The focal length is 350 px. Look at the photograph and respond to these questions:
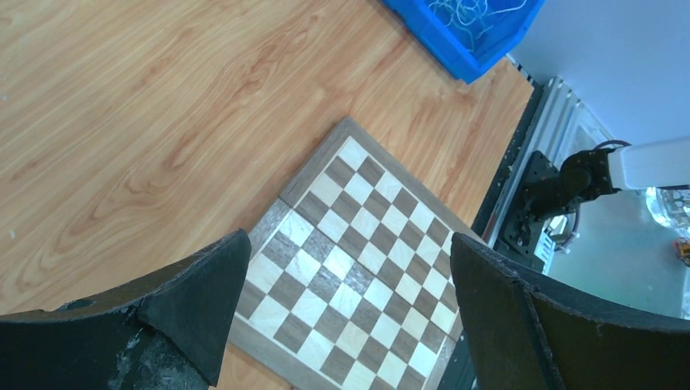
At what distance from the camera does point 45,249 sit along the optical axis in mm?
306

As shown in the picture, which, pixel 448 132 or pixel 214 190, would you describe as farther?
pixel 448 132

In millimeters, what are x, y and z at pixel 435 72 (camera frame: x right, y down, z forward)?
(137, -204, 570)

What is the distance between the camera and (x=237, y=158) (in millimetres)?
398

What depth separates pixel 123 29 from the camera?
1.224 ft

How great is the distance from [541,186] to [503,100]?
0.178 meters

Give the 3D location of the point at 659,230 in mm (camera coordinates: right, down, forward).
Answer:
(673, 70, 759)

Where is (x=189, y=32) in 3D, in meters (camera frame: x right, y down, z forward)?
(-0.188, -0.193, 0.405)

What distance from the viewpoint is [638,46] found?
2.022 ft

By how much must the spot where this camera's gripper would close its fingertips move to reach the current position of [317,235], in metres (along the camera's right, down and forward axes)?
(-0.036, 0.024, 0.244)

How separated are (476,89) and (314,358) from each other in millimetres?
497

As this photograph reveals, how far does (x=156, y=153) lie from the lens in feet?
1.188

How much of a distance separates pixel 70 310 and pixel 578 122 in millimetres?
852

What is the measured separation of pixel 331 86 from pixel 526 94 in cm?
41.2

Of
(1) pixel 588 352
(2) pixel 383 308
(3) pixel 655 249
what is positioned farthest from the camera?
(3) pixel 655 249

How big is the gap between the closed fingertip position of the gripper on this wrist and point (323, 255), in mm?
247

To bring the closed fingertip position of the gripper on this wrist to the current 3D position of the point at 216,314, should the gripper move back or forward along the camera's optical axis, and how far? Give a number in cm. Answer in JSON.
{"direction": "back", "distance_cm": 3.6}

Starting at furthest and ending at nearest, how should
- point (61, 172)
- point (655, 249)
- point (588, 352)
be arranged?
1. point (655, 249)
2. point (61, 172)
3. point (588, 352)

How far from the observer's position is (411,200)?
46.2 centimetres

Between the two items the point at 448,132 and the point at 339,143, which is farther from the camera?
the point at 448,132

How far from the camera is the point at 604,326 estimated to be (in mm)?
60

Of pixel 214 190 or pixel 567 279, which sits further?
pixel 567 279

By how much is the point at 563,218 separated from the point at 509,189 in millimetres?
125

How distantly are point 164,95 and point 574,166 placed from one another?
0.534m

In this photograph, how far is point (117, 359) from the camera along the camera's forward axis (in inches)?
2.55

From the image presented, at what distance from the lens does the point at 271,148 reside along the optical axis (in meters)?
0.418

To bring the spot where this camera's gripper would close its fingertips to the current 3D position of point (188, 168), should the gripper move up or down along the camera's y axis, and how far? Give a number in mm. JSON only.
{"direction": "up", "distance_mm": 49}
